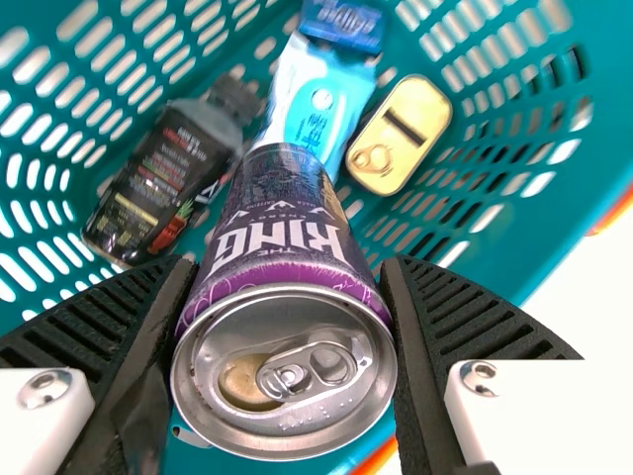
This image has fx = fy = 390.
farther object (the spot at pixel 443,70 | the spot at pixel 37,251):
the spot at pixel 443,70
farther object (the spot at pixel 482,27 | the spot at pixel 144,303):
the spot at pixel 482,27
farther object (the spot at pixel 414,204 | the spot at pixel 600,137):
the spot at pixel 414,204
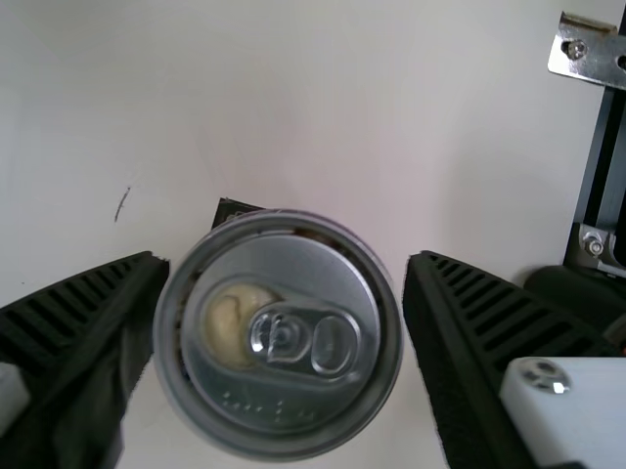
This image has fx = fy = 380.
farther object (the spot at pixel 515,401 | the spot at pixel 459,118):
the spot at pixel 459,118
